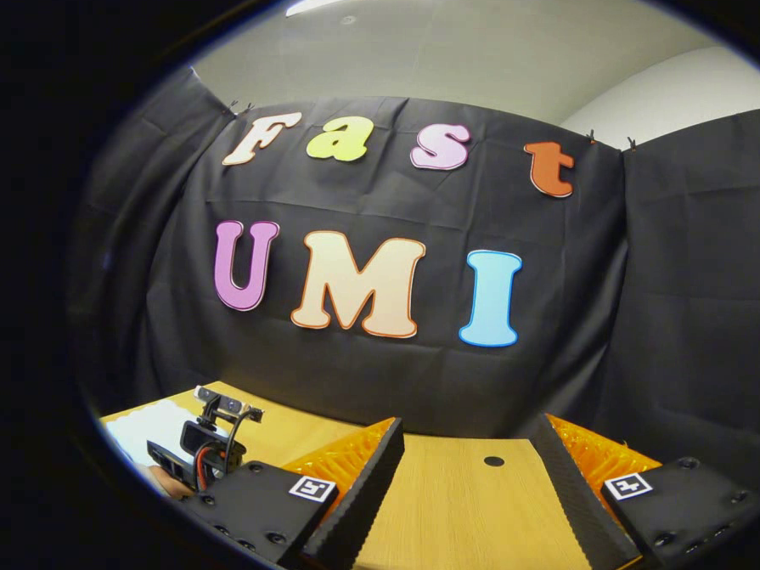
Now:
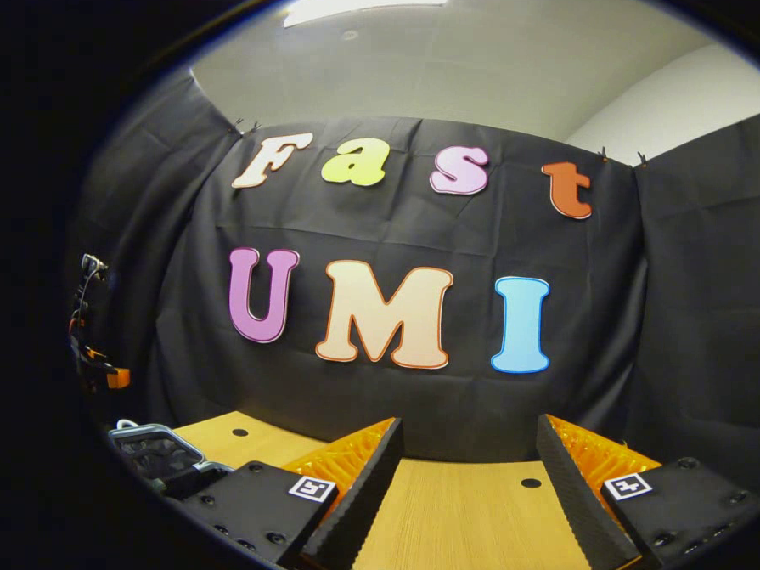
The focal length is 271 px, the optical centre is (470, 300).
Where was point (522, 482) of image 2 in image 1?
[485, 459]
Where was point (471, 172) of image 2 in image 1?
[452, 148]
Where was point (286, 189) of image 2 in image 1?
[272, 165]
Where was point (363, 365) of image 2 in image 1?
[336, 333]
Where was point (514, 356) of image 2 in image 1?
[482, 329]
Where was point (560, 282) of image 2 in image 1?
[533, 258]
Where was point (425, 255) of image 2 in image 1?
[400, 226]
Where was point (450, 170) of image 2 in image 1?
[431, 146]
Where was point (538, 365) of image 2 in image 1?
[507, 340]
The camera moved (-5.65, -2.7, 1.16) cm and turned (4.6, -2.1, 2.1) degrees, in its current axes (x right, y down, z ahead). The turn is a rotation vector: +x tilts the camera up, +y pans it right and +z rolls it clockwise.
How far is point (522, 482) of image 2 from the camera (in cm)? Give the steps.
Same point in image 1: (485, 459)
Lens distortion: too large to triangulate
Estimated depth ≈ 58.2 cm
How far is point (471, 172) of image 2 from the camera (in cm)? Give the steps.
Same point in image 1: (452, 148)
Lens distortion: too large to triangulate
Estimated depth ≈ 82.7 cm
